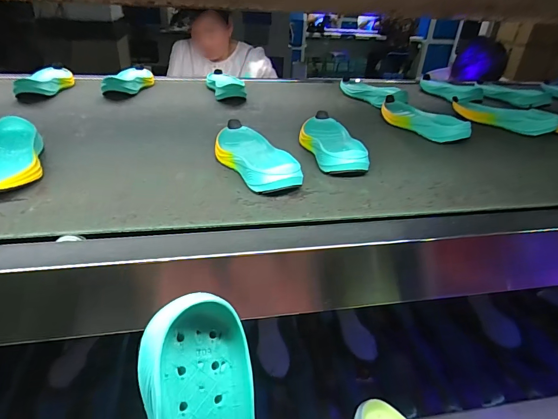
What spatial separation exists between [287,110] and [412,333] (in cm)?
60.2

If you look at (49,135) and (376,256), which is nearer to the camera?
(49,135)

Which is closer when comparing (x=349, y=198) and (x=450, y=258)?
(x=349, y=198)

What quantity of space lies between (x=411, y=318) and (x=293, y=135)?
21.77 inches

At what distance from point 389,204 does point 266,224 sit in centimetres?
16.5

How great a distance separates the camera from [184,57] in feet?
5.043

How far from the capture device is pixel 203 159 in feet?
1.816

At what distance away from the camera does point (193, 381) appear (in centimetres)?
24.2

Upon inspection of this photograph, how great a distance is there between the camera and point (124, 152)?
0.555m

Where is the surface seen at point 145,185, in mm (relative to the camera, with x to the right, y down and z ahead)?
(-175, -32, 471)

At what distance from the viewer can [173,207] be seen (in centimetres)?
43.0

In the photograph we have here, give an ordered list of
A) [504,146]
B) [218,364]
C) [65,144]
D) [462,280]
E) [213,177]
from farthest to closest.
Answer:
[462,280]
[504,146]
[65,144]
[213,177]
[218,364]

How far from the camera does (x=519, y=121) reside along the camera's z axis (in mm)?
755

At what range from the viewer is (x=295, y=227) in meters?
0.408

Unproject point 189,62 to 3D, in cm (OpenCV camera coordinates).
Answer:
(-38.4, -62.8, 153.7)

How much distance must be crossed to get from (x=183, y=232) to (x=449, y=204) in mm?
345

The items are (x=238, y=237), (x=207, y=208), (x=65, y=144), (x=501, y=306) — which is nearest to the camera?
(x=238, y=237)

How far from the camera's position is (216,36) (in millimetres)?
1426

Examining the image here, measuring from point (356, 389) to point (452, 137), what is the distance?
545 mm

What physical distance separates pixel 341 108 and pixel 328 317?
0.502 meters

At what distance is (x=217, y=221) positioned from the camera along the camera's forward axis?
413 millimetres

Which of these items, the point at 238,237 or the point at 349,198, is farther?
the point at 349,198

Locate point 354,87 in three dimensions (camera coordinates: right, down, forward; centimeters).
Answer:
(20.3, -32.8, 96.6)
